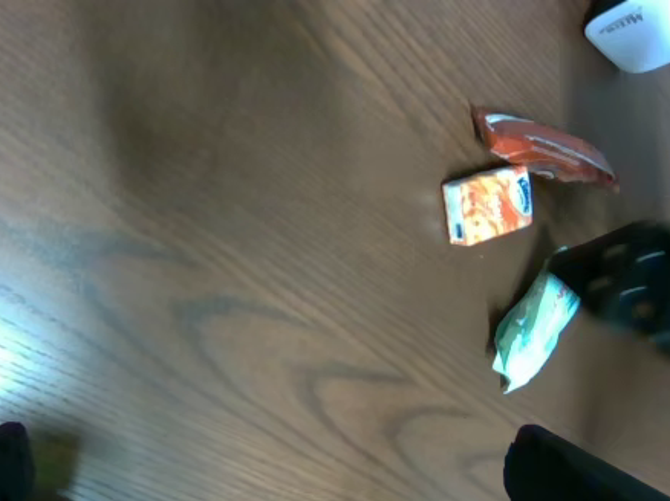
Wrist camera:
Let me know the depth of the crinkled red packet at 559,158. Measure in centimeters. 43.9
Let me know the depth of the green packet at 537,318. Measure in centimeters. 43.9
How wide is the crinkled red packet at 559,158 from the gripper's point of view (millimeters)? 42
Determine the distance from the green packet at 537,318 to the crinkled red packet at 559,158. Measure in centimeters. 14.4
